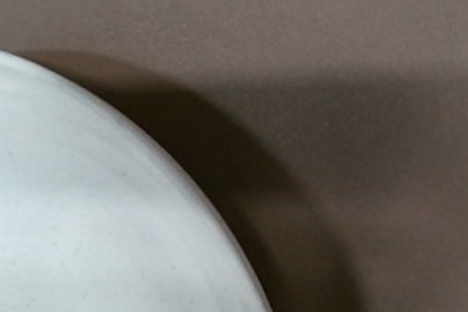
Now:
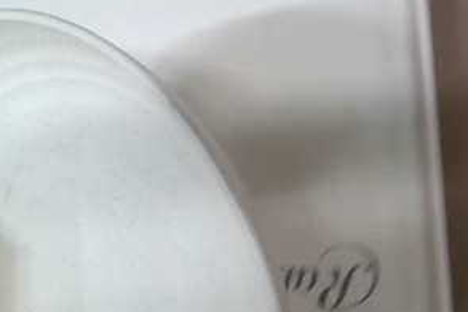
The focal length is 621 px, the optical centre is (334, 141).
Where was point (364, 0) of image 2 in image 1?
out of view
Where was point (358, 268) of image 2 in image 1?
out of view
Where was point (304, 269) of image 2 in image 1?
out of view
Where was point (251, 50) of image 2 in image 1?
out of view
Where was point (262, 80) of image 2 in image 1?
out of view
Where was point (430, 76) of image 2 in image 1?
out of view
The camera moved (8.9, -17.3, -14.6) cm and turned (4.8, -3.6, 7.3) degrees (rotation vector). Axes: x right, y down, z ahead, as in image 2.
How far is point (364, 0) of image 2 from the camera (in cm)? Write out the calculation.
Match in image 1: out of view, so can't triangulate
Depth by eye ≈ 23.7 cm
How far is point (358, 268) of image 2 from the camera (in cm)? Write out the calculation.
Match in image 1: out of view, so can't triangulate
Depth by eye ≈ 24.9 cm
